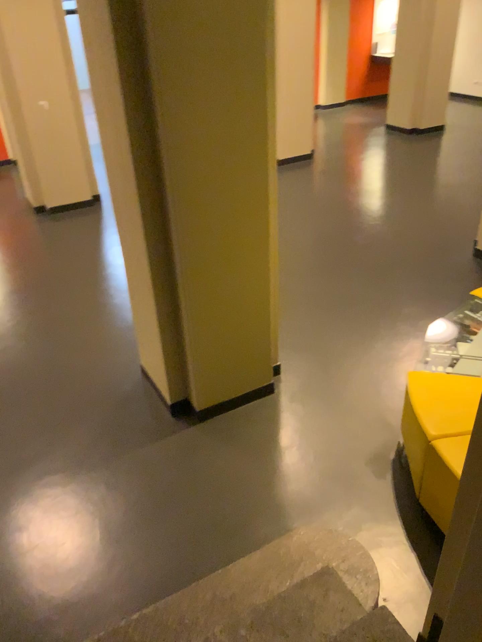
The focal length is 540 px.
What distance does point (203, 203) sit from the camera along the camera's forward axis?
8.77 ft

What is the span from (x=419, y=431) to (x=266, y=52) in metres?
1.93

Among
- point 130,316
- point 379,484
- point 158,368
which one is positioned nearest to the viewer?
point 379,484

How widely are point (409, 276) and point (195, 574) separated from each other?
326 centimetres

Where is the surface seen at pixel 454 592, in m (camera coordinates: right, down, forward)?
(0.49, 0.64, 1.23)

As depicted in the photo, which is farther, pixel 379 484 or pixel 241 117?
pixel 379 484

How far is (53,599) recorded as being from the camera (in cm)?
240

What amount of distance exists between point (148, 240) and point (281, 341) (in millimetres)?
1539

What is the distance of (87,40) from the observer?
2520mm

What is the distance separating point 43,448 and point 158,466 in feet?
2.39

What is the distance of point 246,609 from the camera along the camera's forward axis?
209 centimetres

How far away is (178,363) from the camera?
320cm

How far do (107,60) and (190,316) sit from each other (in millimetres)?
1320

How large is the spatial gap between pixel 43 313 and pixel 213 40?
116 inches

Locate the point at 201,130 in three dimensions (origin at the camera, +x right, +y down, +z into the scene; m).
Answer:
(-0.18, -0.85, 2.49)

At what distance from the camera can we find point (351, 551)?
237cm

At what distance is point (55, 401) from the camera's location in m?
3.55

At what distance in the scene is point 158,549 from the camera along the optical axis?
258cm

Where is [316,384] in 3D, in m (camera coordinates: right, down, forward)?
(0.51, 0.47, 3.58)

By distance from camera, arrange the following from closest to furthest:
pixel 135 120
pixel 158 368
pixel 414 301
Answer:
pixel 135 120
pixel 158 368
pixel 414 301

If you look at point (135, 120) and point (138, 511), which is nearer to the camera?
point (135, 120)

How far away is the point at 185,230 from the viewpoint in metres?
2.70

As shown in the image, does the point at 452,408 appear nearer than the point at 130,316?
Yes
